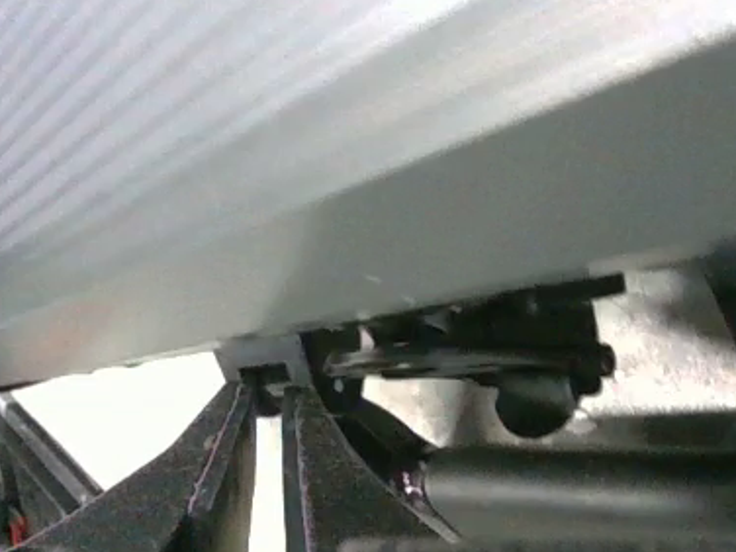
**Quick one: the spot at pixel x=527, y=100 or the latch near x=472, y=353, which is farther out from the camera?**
the latch near x=472, y=353

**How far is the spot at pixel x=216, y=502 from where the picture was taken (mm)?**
90 mm

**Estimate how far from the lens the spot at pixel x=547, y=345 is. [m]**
0.136 m

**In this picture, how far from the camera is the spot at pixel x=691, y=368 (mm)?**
165 mm

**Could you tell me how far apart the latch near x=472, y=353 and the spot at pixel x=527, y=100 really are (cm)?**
7.6 cm

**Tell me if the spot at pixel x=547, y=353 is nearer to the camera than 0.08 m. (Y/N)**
N

